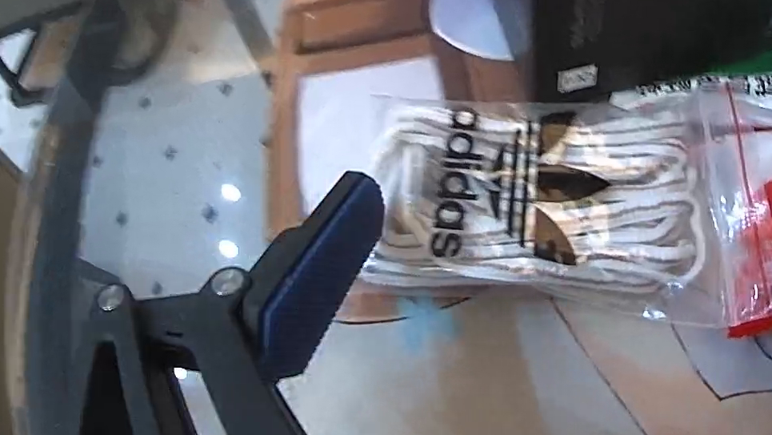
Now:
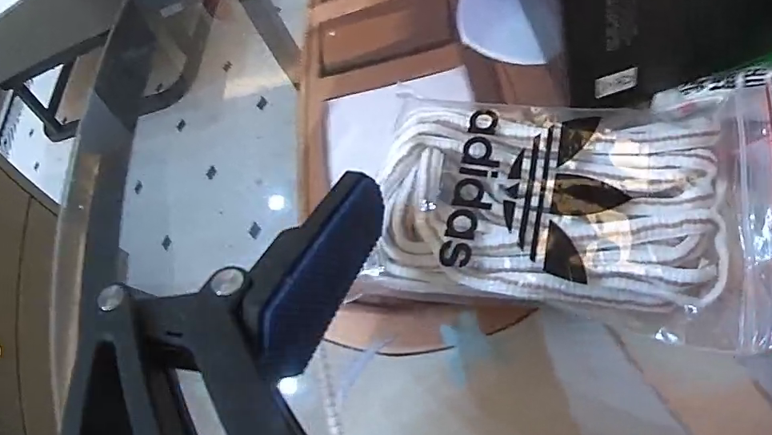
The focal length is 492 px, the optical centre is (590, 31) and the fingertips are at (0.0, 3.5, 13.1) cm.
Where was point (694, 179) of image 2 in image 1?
[666, 165]
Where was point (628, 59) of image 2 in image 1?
[590, 56]
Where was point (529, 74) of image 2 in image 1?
[496, 68]
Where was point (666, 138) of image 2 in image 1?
[638, 129]
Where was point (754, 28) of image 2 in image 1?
[711, 38]
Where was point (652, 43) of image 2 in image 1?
[614, 44]
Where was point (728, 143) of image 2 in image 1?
[694, 139]
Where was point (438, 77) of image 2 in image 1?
[409, 64]
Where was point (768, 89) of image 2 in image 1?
[729, 94]
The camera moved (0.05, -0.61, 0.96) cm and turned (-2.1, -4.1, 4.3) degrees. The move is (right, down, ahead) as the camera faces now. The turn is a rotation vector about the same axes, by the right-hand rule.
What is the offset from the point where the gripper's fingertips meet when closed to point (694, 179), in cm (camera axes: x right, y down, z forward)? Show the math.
In image 1: (666, 165)
Lens distortion: too large to triangulate
Depth: about 12.2 cm
Right of the camera: about 2.7 cm
Down from the camera: about 3.8 cm
Offset = (right, down, depth) - fingertips = (2.7, 3.8, 12.2) - (0.0, 3.5, 13.1) = (2.7, 0.3, -0.9) cm
Between the fingers? maybe
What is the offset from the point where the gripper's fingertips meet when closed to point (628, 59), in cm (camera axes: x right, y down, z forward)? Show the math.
In image 1: (590, 56)
Lens distortion: small
Corrected for the turn = (590, 56) rotated by (2.1, 4.1, -4.3) degrees = (626, 37)
Disparity in y = 37 - 59 = -22 px
Pixels from centre = 37 - 31 = 6 px
Depth = (focal length * move down - pixels from centre * move ahead) / disparity = (492 * (-0.61) - 6 * 0.96) / (-22) = (-300.12 - 5.76) / (-22) = -305.88 / (-22) = 13.9 cm
Right of the camera = (x - centre x) * depth / focal length = (628 - 590) * 13.9 / 492 = 1.1 cm
Down from the camera = (y - centre y) * depth / focal length = (59 - 31) * 13.9 / 492 = 0.8 cm
Offset = (right, down, depth) - fingertips = (1.1, 0.8, 13.9) - (0.0, 3.5, 13.1) = (1.1, -2.7, 0.8) cm
Between the fingers? no
